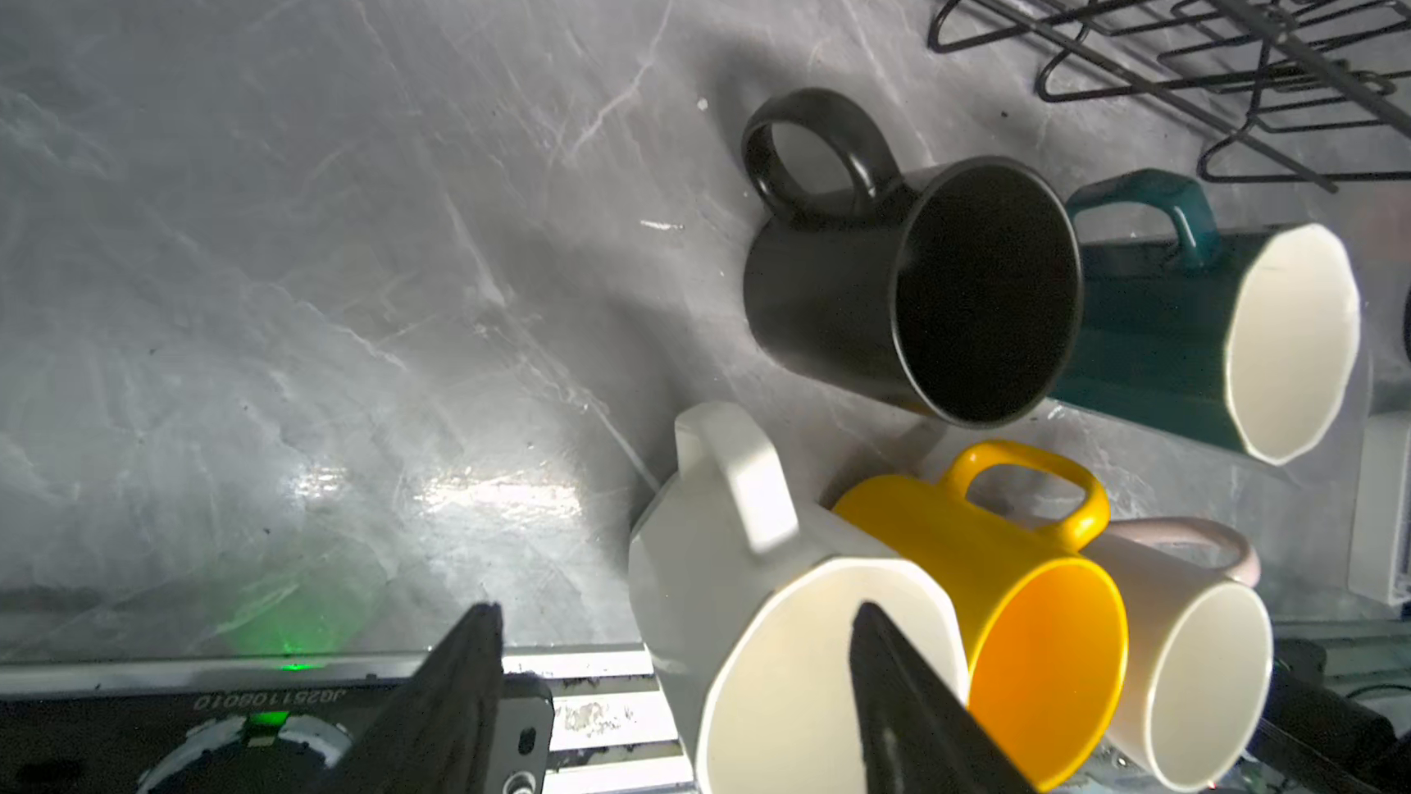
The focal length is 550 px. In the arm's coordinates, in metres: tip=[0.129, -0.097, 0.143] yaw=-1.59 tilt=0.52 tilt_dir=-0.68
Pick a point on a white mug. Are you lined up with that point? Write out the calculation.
White mug: at (751, 574)
Going straight down, the gripper lands at: (558, 435)
Offset right in the image ≈ 0.035 m
Offset up in the image ≈ -0.014 m
Image right, in the arm's axes = (cos(yaw), sin(yaw)) = (cos(-1.59), sin(-1.59)) = (-0.019, -1.000)
Image up, in the arm's axes = (-sin(yaw), cos(yaw)) = (1.000, -0.019)
Move = offset right × image right + offset up × image up = 0.035 × (-0.019, -1.000) + (-0.014) × (1.000, -0.019) = (-0.015, -0.035) m
Goal = tip + move = (0.129, -0.097) + (-0.015, -0.035) = (0.114, -0.132) m
Length of the move = √((-0.015)² + (-0.035)²) = 0.038 m
Lined up (within 0.02 m)? 0.038 ≥ 0.02, so no
